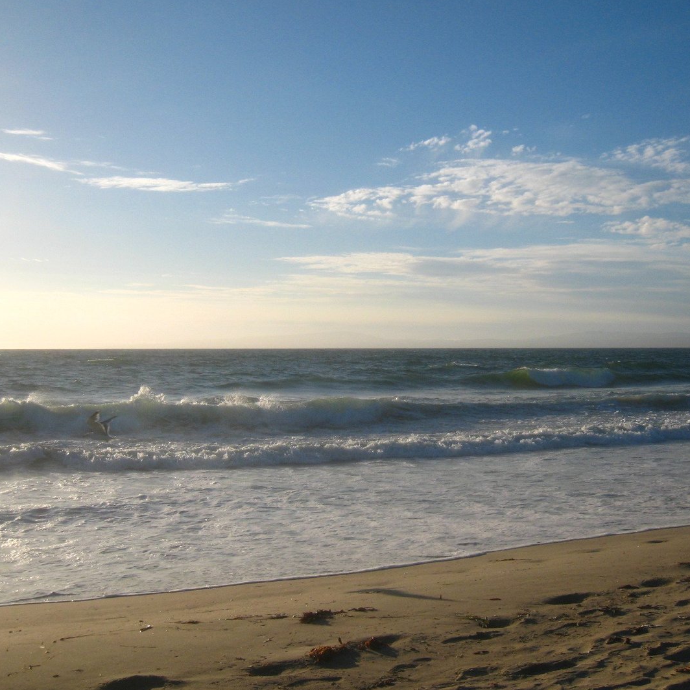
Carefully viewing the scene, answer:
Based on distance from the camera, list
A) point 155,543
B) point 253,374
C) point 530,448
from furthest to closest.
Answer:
point 253,374 → point 530,448 → point 155,543

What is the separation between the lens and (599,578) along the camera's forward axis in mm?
5231

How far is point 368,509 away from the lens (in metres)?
8.19

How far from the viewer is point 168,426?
16060 mm

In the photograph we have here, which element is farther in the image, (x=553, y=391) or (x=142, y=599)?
(x=553, y=391)

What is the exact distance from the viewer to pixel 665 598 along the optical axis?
4.62 m

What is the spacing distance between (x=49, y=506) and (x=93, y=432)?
7.60m

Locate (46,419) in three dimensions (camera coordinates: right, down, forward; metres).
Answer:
(-7.36, 1.86, 15.90)

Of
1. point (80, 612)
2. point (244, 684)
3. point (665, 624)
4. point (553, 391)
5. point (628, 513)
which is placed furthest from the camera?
point (553, 391)

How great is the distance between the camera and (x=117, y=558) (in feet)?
20.2

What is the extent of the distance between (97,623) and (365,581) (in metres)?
2.16

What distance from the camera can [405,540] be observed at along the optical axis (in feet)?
22.3

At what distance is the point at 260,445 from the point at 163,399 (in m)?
7.30

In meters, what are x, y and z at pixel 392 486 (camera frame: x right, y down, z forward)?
(0.72, 2.15, 9.71)

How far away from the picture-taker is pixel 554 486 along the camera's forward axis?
955cm

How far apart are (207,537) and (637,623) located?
4.38 m

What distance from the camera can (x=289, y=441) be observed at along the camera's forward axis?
45.2ft

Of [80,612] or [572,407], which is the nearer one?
[80,612]

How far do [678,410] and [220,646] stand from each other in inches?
790

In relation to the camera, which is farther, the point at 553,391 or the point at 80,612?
the point at 553,391

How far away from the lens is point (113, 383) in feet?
90.8

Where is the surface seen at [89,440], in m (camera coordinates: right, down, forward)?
(-5.56, 2.09, 13.99)

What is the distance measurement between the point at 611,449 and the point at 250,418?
29.1 feet
